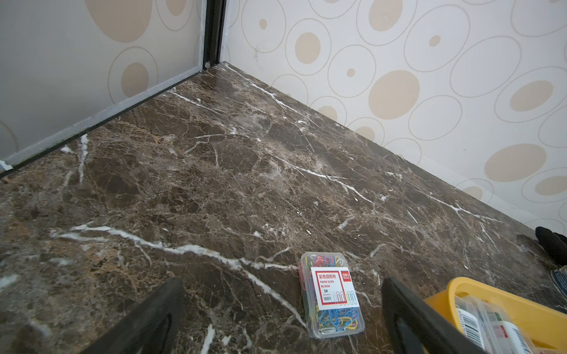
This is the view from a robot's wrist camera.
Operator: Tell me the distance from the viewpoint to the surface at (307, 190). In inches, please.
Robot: 11.9 in
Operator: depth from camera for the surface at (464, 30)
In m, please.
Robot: 0.368 m
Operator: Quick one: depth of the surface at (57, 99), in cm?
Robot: 24.8 cm
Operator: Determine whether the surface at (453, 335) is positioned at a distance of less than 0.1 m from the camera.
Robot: yes
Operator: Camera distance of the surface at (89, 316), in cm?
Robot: 14.3 cm
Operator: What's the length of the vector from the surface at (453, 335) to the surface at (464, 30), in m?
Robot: 0.517 m
